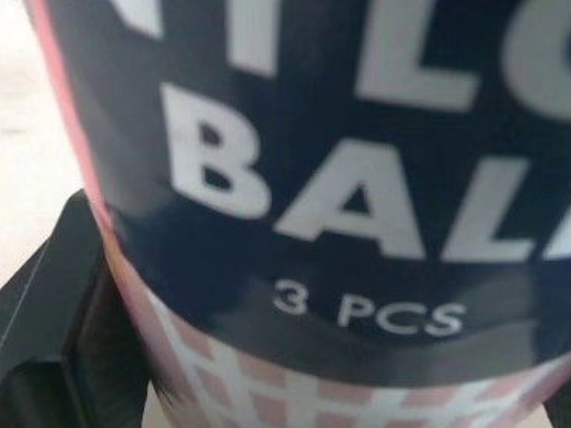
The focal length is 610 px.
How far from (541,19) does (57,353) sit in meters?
0.050

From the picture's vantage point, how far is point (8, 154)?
12.9 centimetres

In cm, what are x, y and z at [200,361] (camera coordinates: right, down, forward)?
(-0.8, 1.4, 6.0)

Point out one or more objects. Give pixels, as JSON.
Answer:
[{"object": "tube", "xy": [396, 94]}]

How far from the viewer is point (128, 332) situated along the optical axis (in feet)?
0.230

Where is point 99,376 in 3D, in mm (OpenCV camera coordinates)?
(-19, 17, 64)

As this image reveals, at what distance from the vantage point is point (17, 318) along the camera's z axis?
6.1cm

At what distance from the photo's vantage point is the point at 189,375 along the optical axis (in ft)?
0.207

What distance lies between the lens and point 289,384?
0.057 meters

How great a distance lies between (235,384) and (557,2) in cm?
4.3

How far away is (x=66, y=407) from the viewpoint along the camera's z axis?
6.1 cm

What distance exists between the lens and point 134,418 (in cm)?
7.3

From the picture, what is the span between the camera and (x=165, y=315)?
58mm
